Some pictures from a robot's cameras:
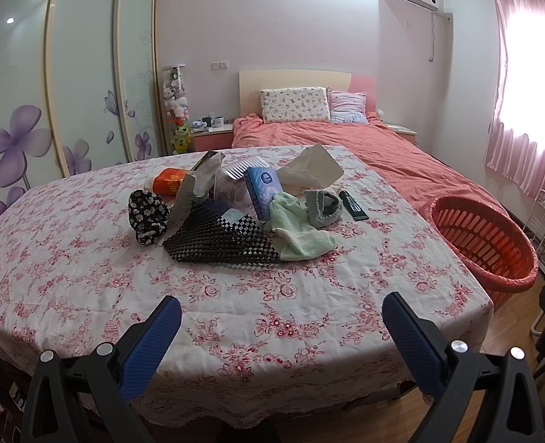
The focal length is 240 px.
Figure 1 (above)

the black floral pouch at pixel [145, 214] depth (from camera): 29 cm
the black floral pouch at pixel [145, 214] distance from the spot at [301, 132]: 182 cm
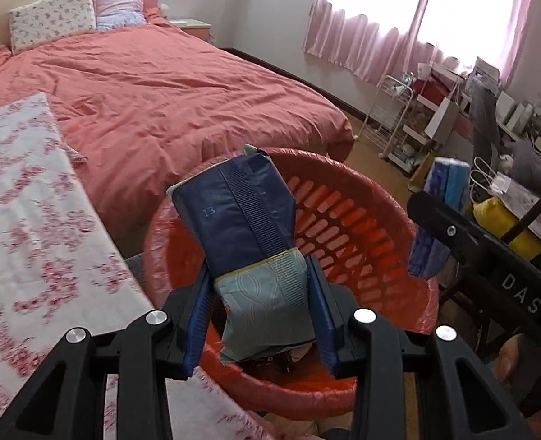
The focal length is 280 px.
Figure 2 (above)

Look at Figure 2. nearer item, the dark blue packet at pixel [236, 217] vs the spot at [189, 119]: the dark blue packet at pixel [236, 217]
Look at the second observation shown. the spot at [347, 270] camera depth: 38 cm
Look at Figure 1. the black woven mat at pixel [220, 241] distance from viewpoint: 27 cm
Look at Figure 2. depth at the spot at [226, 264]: 11 cm
